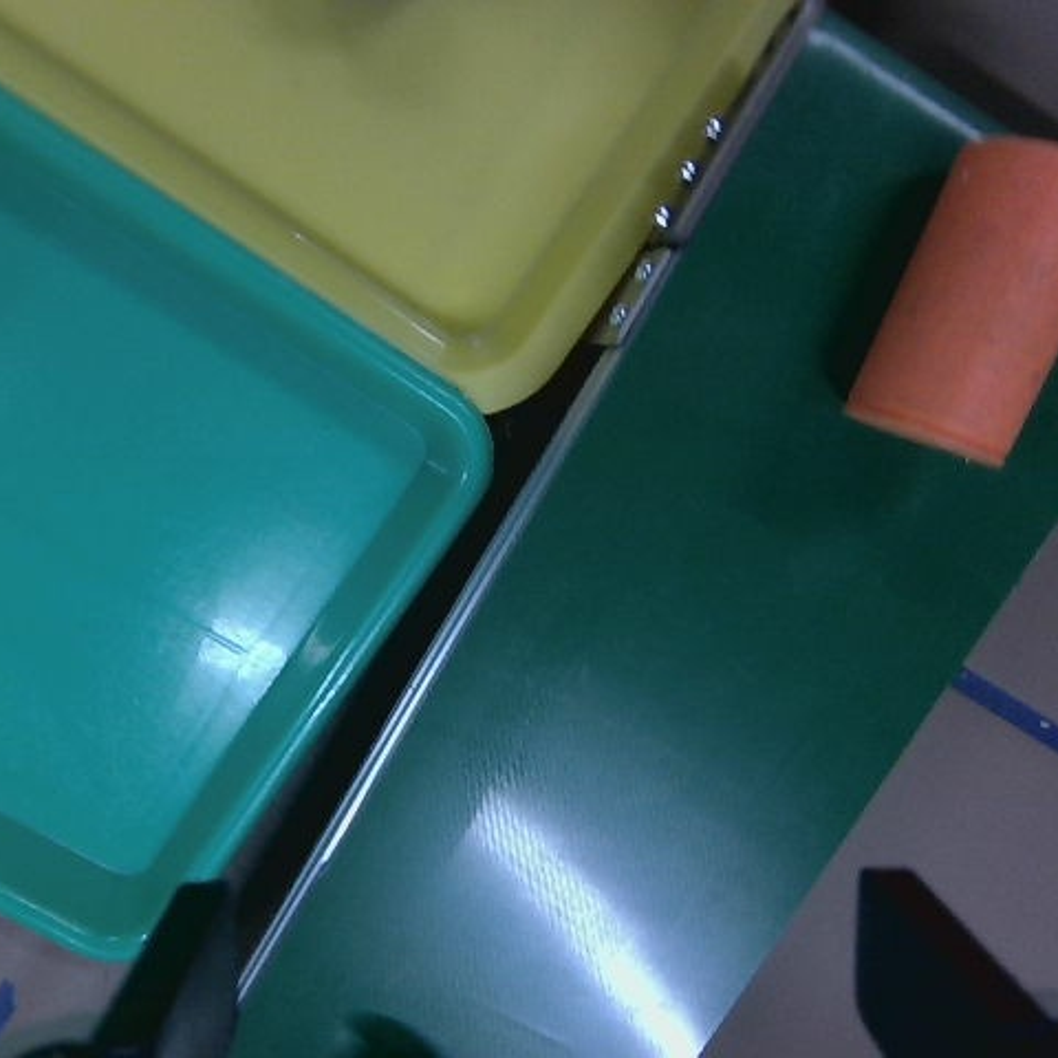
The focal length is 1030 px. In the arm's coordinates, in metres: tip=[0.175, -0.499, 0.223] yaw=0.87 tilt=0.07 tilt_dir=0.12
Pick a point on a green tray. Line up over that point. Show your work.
Green tray: pixel (102, 501)
Going straight down, the gripper lands at: (474, 633)
Error right in the image ≈ -0.127 m
Error up in the image ≈ 0.038 m
Image right, in the arm's axes = (cos(yaw), sin(yaw)) = (cos(0.87), sin(0.87)) = (0.645, 0.764)
Image up, in the arm's axes = (-sin(yaw), cos(yaw)) = (-0.764, 0.645)
Move = error right × image right + error up × image up = -0.127 × (0.645, 0.764) + 0.038 × (-0.764, 0.645) = (-0.111, -0.073) m
Target = tip + move = (0.175, -0.499) + (-0.111, -0.073) = (0.064, -0.572) m
Distance to move = √((-0.111)² + (-0.073)²) = 0.133 m
Lined up to begin with (within 0.02 m)? 0.133 ≥ 0.02, so no
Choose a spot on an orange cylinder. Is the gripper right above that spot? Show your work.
Orange cylinder: pixel (1028, 214)
Going straight down, the gripper lands at: (474, 633)
Error right in the image ≈ 0.146 m
Error up in the image ≈ 0.117 m
Image right, in the arm's axes = (cos(yaw), sin(yaw)) = (cos(0.87), sin(0.87)) = (0.645, 0.764)
Image up, in the arm's axes = (-sin(yaw), cos(yaw)) = (-0.764, 0.645)
Move = error right × image right + error up × image up = 0.146 × (0.645, 0.764) + 0.117 × (-0.764, 0.645) = (0.005, 0.187) m
Target = tip + move = (0.175, -0.499) + (0.005, 0.187) = (0.180, -0.312) m
Distance to move = √(0.005² + 0.187²) = 0.187 m
Lined up (within 0.02 m)? 0.187 ≥ 0.02, so no
